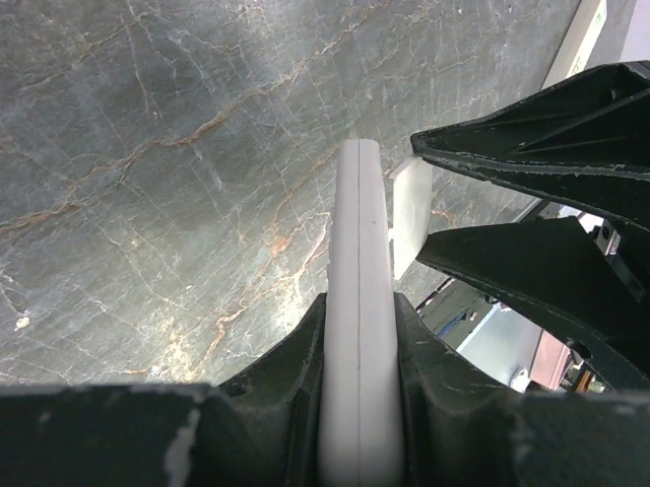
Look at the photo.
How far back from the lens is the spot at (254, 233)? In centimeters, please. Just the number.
20.8
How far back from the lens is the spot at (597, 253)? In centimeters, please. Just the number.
17.2
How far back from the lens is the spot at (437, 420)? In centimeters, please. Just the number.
5.6
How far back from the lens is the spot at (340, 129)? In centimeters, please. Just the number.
22.4
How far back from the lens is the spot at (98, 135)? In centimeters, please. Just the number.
14.6
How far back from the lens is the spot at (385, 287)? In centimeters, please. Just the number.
10.7
